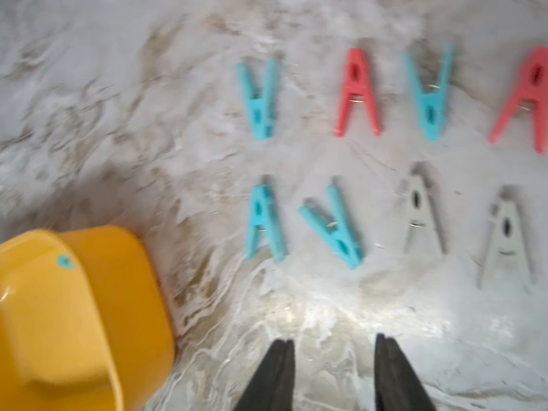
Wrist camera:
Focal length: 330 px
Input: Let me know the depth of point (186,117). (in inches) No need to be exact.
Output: 11
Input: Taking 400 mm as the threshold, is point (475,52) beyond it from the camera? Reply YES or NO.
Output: NO
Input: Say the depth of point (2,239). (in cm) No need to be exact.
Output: 43
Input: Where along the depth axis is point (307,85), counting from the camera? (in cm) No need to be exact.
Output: 23
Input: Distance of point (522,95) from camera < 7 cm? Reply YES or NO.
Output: NO
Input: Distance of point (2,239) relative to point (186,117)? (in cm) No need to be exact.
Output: 28
